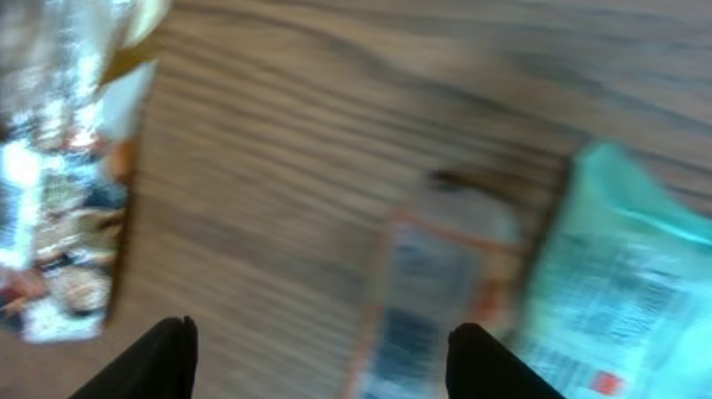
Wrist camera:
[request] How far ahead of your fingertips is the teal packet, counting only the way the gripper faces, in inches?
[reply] about 0.6 in
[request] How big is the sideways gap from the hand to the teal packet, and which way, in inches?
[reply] 3.1 in right
